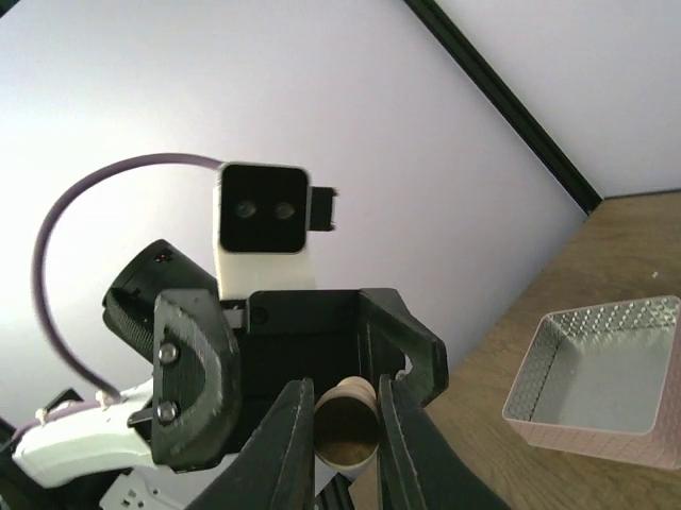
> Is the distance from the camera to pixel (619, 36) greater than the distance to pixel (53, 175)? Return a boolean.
false
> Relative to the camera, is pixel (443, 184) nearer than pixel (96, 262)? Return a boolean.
false
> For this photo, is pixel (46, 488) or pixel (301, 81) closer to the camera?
That would be pixel (46, 488).
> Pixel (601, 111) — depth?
Maybe 663 mm.
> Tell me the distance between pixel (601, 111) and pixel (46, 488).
Best guess: 877 mm.
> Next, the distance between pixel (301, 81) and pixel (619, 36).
It comes to 478 mm.
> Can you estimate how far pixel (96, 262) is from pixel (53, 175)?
Roughly 153 mm.
